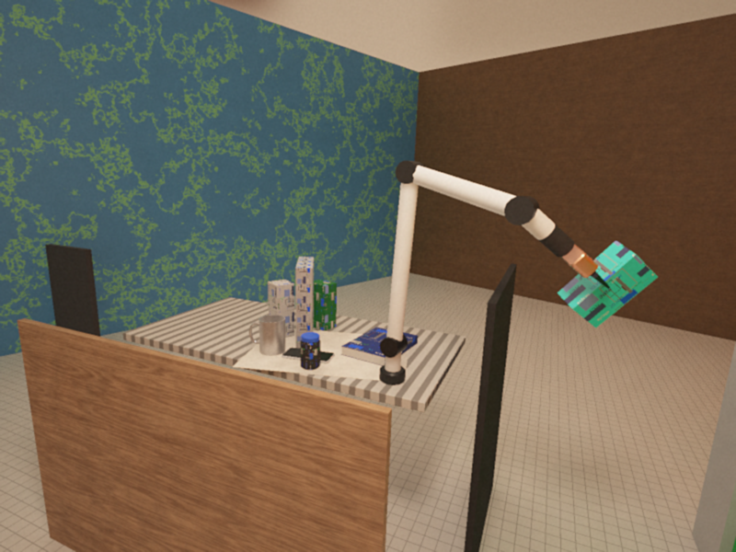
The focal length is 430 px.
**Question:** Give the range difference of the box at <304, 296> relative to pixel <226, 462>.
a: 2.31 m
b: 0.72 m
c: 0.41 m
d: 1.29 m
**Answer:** c: 0.41 m

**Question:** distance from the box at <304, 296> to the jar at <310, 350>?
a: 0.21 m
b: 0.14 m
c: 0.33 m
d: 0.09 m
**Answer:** a: 0.21 m

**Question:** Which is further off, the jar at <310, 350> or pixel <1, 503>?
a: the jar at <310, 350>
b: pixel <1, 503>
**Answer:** b: pixel <1, 503>

